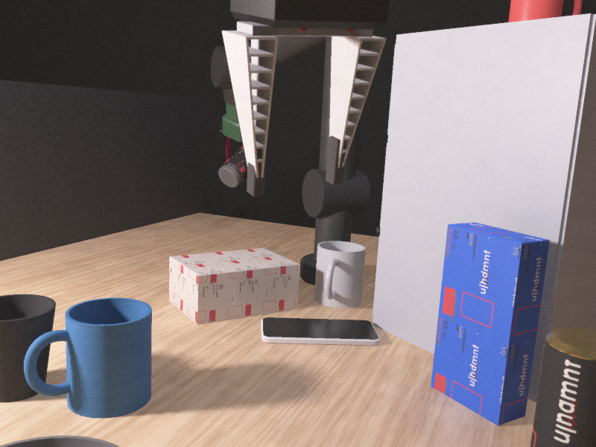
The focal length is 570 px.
Along the optical axis, pixel (439, 381) lies beyond pixel (124, 351) by 3.5 inches.
Between pixel (586, 109) and the mug @ (340, 273), the one closer to the camera is pixel (586, 109).
The scene depth at the box @ (232, 284) is 29.9 inches.
Of the two, pixel (16, 298) and the phone @ (319, 331), the farther is the phone @ (319, 331).
For pixel (325, 144) versus pixel (378, 290), the deeper object is pixel (325, 144).
The range from the camera to pixel (416, 306) is 28.0 inches.
Between the box @ (232, 284) and the mug @ (340, 273), the distance is 6.4 inches.
